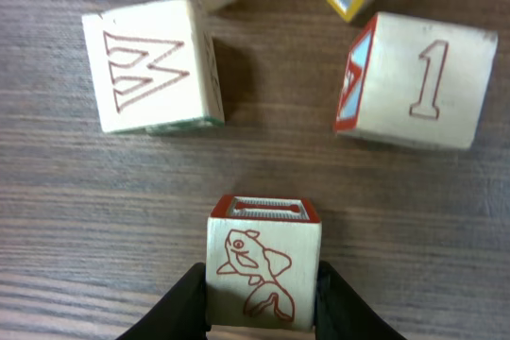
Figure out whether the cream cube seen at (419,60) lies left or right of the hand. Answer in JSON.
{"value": "right"}
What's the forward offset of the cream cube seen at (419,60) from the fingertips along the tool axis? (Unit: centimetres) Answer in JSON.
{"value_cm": 0.9}
